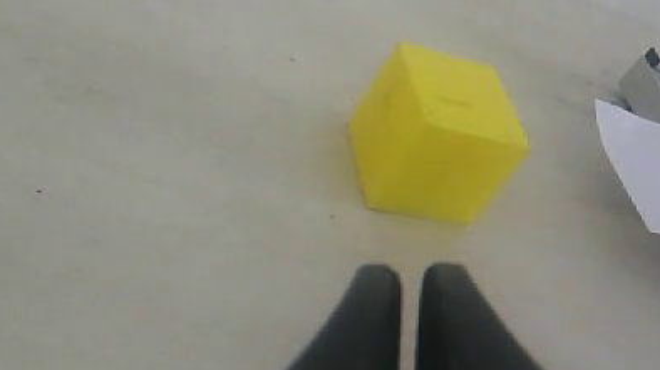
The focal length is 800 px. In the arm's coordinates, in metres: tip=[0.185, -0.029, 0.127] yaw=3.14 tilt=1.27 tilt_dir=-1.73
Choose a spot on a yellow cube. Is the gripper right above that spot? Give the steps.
Yellow cube: pixel (436, 133)
Spot straight below the gripper: below the picture
Gap right in the picture ≈ 0.074 m
Gap up in the picture ≈ 0.206 m
Picture right, in the arm's axes = (cos(yaw), sin(yaw)) = (cos(3.14), sin(3.14)) = (-1.000, 0.002)
Picture up, in the arm's axes = (-sin(yaw), cos(yaw)) = (-0.002, -1.000)
Move = gap right × picture right + gap up × picture up = 0.074 × (-1.000, 0.002) + 0.206 × (-0.002, -1.000) = (-0.074, -0.206) m
Goal = tip + move = (0.185, -0.029) + (-0.074, -0.206) = (0.111, -0.235) m
Length of the move = √((-0.074)² + (-0.206)²) = 0.219 m
Lined up (within 0.02 m)? 0.219 ≥ 0.02, so no
